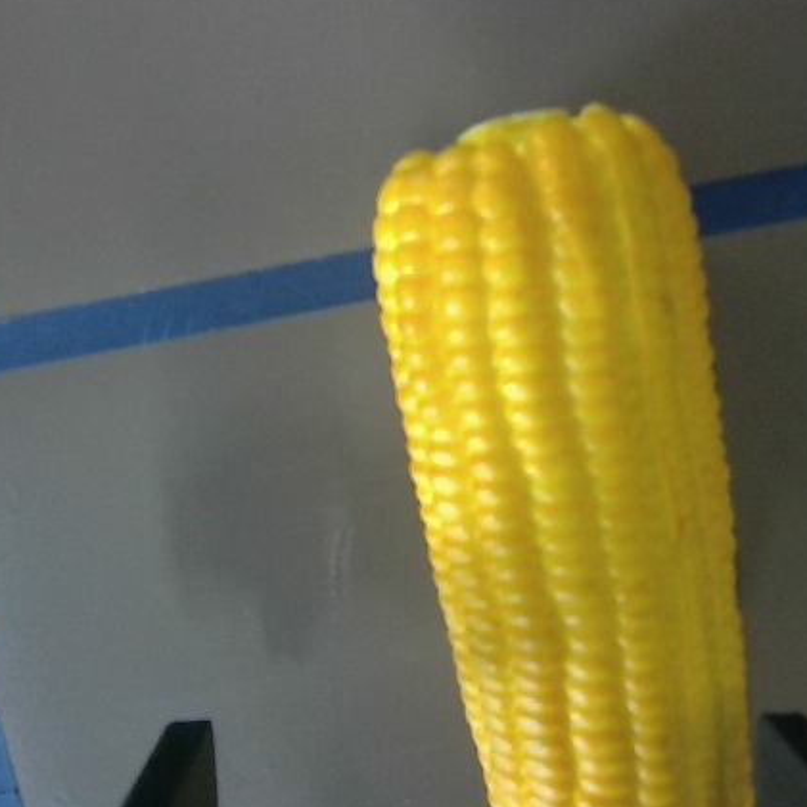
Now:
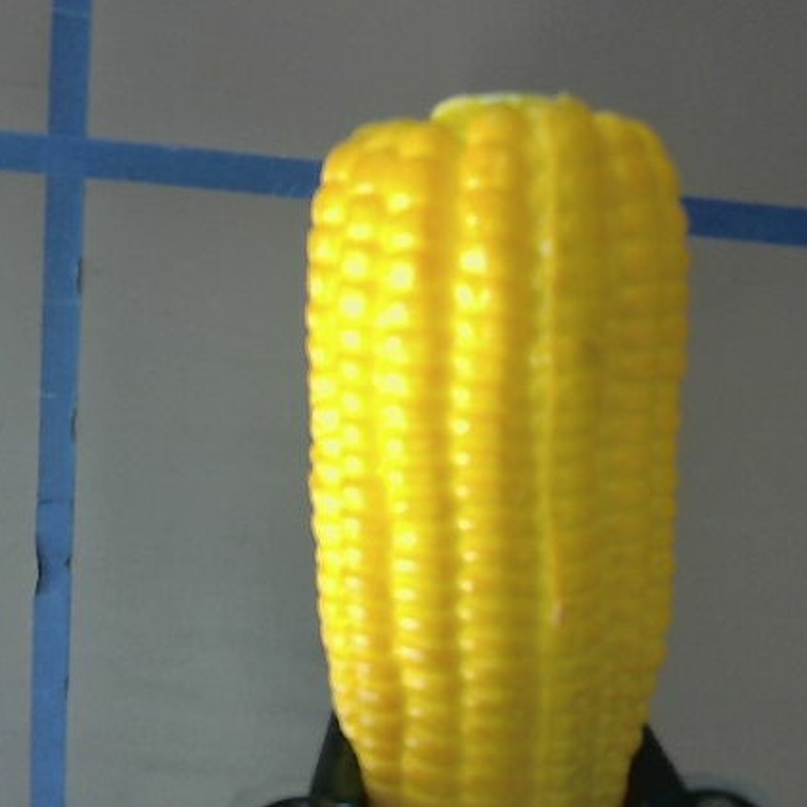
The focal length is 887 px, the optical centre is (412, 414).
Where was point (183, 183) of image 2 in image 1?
[28, 361]
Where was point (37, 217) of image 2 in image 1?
out of view
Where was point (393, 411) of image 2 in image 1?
moved
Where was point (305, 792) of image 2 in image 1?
on the gripper
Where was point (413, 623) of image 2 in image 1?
moved
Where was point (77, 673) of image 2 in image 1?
out of view
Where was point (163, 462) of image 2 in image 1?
[112, 712]
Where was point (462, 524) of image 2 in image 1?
moved
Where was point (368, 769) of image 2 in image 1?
moved
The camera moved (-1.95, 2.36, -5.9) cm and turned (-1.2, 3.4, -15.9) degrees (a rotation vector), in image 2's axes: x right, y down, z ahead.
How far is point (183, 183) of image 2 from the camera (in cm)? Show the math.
Same point in image 1: (28, 361)
Lens distortion: small
Corrected for the turn = (28, 361) rotated by (1.2, -3.4, 15.9) degrees = (-4, 227)
Shift in x = -4 - 183 = -187 px
Pixels from centre = -4 - 412 = -416 px
Depth = (focal length * move right - pixels from centre * move ahead) / shift = (887 * (-1.95) - (-416) * (-5.9)) / (-187) = (-1729.65 - 2454.4) / (-187) = -4184.05 / (-187) = 22.4 cm
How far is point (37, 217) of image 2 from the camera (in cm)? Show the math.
Same point in image 1: out of view, so can't triangulate
Depth ~ 22.7 cm
